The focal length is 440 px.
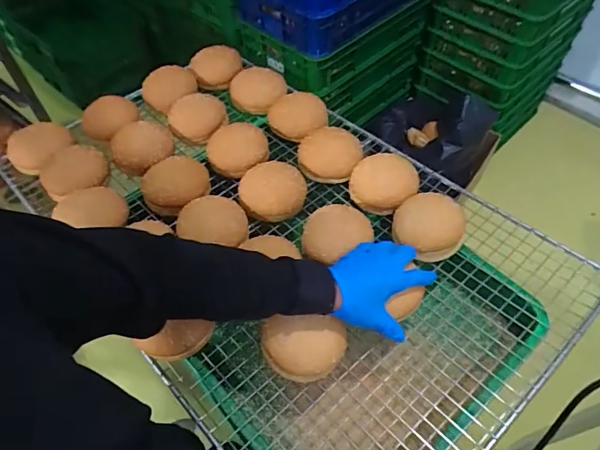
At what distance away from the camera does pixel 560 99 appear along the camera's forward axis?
211.9cm

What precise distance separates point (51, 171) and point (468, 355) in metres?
0.70

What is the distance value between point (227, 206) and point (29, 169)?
1.218ft

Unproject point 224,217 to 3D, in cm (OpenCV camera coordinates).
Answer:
(-11.5, -1.1, 66.7)

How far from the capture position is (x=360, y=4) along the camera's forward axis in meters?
1.30

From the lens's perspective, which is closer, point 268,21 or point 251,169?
point 251,169

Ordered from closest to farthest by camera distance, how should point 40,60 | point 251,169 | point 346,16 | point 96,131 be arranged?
point 251,169
point 96,131
point 346,16
point 40,60

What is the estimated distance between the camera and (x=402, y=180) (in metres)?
0.71

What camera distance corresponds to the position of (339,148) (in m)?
0.74

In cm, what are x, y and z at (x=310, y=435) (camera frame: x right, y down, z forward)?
(1.4, 28.3, 58.0)

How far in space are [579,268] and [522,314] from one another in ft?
0.38

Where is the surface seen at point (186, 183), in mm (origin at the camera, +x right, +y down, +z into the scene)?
(-199, -72, 763)

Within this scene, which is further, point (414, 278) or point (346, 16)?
point (346, 16)

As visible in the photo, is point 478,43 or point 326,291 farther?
point 478,43

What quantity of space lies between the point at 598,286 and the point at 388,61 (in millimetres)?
1218

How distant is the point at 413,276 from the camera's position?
56.9 centimetres

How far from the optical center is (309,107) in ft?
2.63

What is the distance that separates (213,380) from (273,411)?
0.09 m

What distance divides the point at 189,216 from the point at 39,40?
67.48 inches

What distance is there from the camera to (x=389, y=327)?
1.824ft

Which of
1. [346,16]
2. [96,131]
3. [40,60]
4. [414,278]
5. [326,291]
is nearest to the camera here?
[326,291]

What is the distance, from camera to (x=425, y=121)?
64.30 inches

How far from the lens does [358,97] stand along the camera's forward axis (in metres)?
1.63
